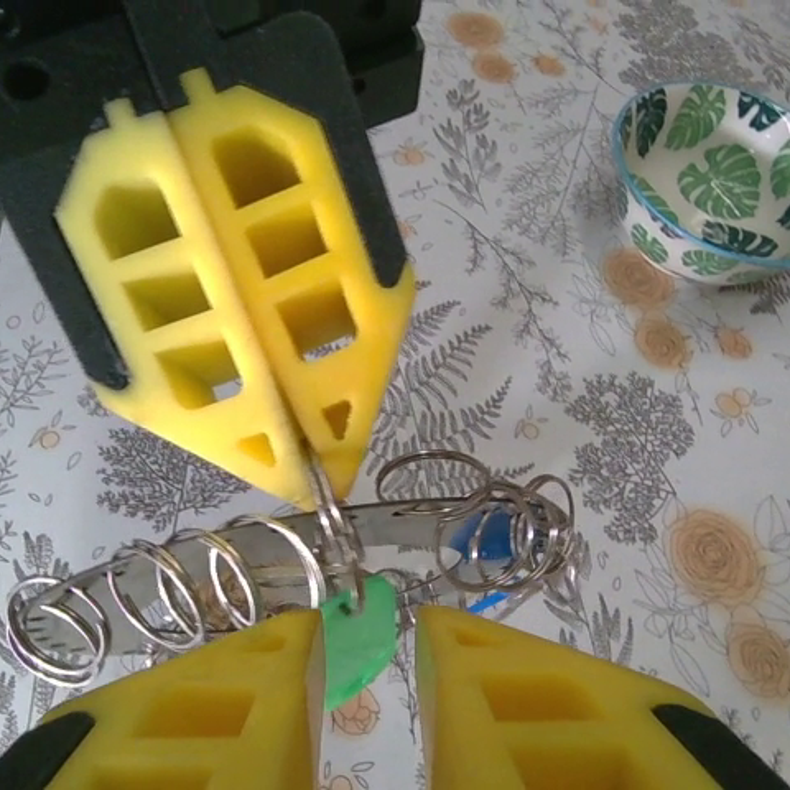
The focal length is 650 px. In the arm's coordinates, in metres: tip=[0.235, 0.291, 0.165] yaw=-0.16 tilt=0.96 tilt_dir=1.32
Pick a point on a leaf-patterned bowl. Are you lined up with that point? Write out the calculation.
Leaf-patterned bowl: at (738, 173)
Where the gripper would land if lowered straight down: (310, 710)
Gap right in the image ≈ 0.224 m
Gap up in the image ≈ 0.260 m
Image right, in the arm's axes = (cos(yaw), sin(yaw)) = (cos(-0.16), sin(-0.16)) = (0.987, -0.159)
Image up, in the arm's axes = (-sin(yaw), cos(yaw)) = (0.159, 0.987)
Move = gap right × image right + gap up × image up = 0.224 × (0.987, -0.159) + 0.260 × (0.159, 0.987) = (0.262, 0.221) m
New position = tip + move = (0.235, 0.291) + (0.262, 0.221) = (0.497, 0.512) m
Length of the move = √(0.262² + 0.221²) = 0.343 m
Lined up (within 0.02 m)? 0.343 ≥ 0.02, so no
